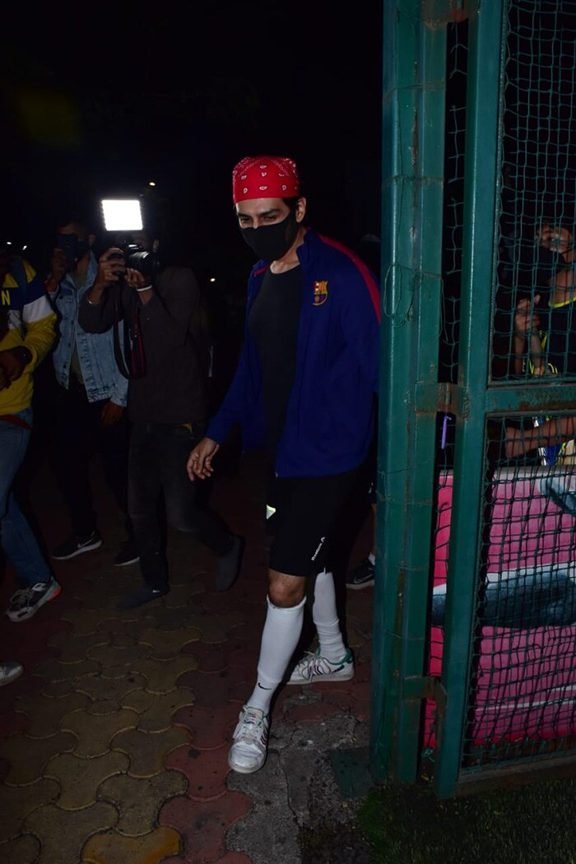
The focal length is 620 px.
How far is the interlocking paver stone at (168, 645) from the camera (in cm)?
349.8
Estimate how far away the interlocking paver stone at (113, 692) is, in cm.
313.1
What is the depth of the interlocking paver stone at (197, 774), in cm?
257.0
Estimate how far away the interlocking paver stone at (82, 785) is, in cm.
257.4
